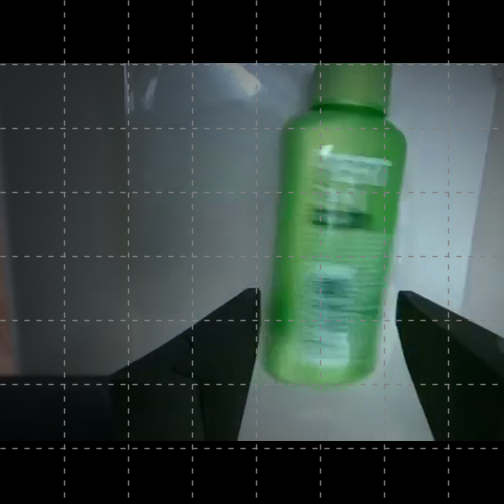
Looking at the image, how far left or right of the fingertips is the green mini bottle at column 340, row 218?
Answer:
right 0.2 cm
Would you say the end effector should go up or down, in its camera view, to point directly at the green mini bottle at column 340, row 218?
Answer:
up
